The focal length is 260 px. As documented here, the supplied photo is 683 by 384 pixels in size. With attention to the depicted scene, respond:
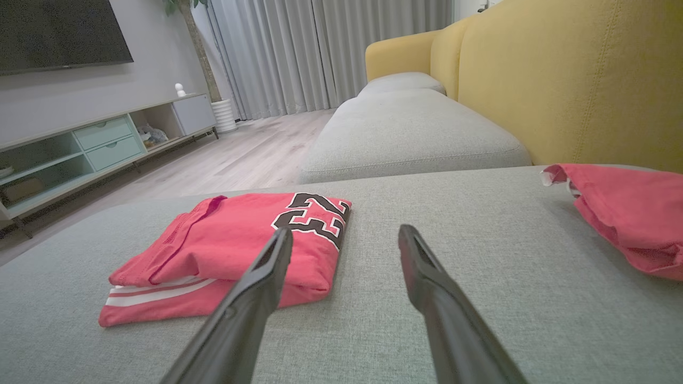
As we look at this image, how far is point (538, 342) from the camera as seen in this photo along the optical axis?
162mm

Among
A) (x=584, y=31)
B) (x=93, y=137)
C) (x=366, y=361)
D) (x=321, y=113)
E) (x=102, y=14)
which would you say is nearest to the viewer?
(x=366, y=361)

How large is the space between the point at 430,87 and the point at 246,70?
2.89 metres

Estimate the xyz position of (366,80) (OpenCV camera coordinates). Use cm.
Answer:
(30.7, -168.7, 331.9)

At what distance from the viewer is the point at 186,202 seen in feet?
1.53

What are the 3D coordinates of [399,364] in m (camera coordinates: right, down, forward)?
(0.036, 0.095, 0.165)

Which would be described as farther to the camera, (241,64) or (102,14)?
(241,64)

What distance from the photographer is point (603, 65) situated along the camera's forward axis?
40.6 cm

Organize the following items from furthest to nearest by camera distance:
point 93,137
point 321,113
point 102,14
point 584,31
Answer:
1. point 321,113
2. point 102,14
3. point 93,137
4. point 584,31

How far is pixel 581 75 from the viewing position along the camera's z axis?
44.0 cm

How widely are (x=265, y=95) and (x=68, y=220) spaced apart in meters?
2.75

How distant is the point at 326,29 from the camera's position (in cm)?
311.6

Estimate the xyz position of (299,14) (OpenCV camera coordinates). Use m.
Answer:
(-0.506, -2.371, 3.086)

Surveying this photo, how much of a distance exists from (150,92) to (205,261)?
309.2 centimetres

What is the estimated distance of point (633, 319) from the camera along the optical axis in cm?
16.2

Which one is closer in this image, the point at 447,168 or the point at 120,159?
the point at 447,168

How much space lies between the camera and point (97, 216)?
1.678 feet

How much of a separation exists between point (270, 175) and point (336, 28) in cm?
247.7

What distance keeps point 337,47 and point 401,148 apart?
3200 millimetres

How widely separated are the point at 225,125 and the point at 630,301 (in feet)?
11.68

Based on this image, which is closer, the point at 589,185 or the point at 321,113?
the point at 589,185

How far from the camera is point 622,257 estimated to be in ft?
0.67

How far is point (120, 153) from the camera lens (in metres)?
1.89
